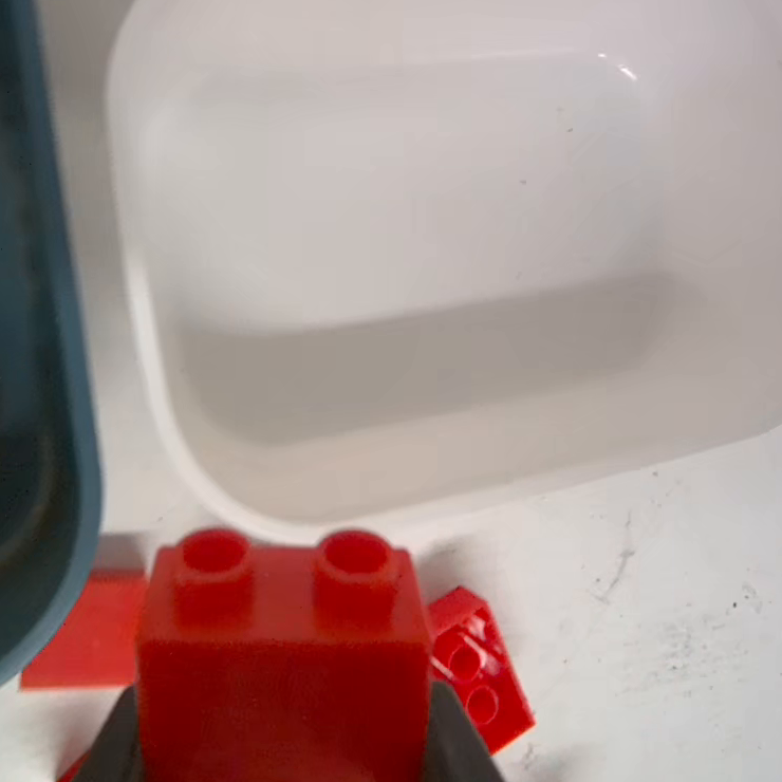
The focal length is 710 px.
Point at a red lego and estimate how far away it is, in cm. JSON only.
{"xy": [284, 636], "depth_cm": 7.5}
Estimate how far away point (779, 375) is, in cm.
24.6
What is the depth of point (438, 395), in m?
0.28
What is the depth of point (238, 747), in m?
0.08
